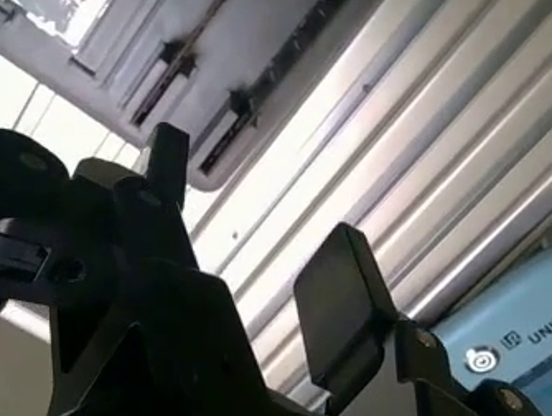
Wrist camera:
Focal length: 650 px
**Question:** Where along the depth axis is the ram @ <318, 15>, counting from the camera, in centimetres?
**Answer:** About 28 cm.

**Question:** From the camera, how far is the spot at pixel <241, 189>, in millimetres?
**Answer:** Roughly 324 mm from the viewpoint.

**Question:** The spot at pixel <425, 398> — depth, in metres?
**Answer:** Depth: 0.09 m.

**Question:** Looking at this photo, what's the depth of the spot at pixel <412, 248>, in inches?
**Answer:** The spot at pixel <412, 248> sits about 13 in away.

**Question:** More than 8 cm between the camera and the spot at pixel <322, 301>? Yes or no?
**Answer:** yes

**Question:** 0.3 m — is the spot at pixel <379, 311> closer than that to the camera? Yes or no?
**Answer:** yes

